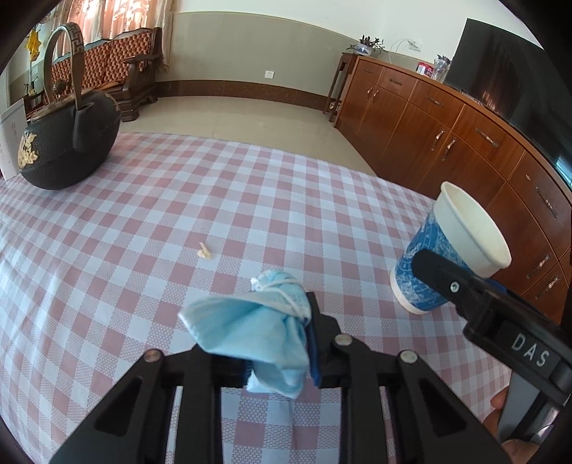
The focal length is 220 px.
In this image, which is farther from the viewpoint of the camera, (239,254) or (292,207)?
(292,207)

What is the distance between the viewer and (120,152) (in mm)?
206

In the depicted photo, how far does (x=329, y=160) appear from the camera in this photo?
129.1 centimetres

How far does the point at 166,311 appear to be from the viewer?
113 millimetres

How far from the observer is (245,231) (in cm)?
16.4

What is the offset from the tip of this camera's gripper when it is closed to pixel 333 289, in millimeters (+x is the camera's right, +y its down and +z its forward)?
(38, -3, 16)

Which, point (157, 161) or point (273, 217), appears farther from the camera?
point (157, 161)

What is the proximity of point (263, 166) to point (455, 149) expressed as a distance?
101.4cm

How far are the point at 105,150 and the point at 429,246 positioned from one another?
1.016ft

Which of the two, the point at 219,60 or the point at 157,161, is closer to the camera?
the point at 157,161

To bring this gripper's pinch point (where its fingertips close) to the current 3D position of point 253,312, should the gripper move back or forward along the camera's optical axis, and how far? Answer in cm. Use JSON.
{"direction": "back", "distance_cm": 5.0}

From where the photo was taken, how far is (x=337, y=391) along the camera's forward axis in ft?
0.330

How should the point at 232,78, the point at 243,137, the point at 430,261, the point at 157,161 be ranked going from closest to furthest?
the point at 430,261 → the point at 157,161 → the point at 243,137 → the point at 232,78

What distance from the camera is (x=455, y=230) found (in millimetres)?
91

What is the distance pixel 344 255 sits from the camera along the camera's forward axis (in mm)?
168

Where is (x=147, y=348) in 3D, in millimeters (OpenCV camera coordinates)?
(-74, 59, 96)

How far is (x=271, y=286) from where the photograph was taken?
0.335 ft

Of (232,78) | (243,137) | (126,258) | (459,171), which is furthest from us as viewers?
(232,78)

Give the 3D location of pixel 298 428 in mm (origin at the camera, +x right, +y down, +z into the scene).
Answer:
(10, 98, 84)

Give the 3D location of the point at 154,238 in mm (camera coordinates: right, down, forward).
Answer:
(-92, -3, 143)

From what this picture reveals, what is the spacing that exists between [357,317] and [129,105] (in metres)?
1.955

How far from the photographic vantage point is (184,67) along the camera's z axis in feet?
4.989

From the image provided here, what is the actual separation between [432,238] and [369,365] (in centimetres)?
9.1

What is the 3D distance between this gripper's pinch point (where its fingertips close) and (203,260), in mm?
57

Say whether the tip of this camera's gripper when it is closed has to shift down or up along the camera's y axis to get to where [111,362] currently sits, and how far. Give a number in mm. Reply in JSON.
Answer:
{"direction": "down", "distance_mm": 33}

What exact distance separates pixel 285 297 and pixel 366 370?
4.7 centimetres

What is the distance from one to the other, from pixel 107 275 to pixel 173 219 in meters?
0.069
